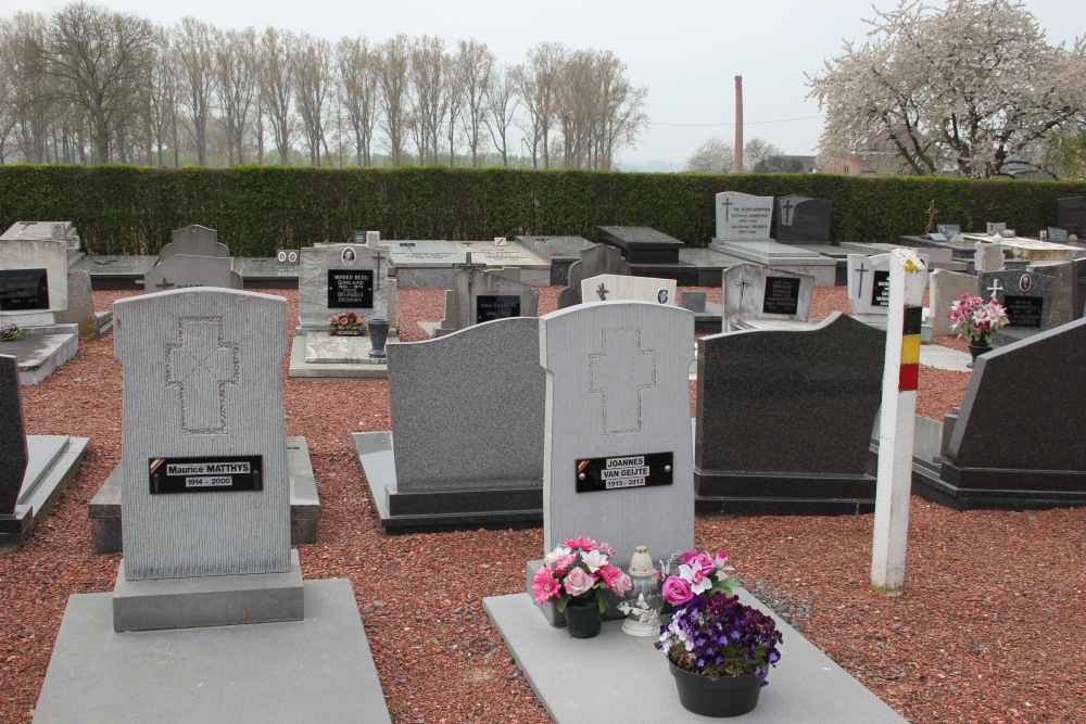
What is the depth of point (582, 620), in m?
4.191
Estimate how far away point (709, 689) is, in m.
3.580
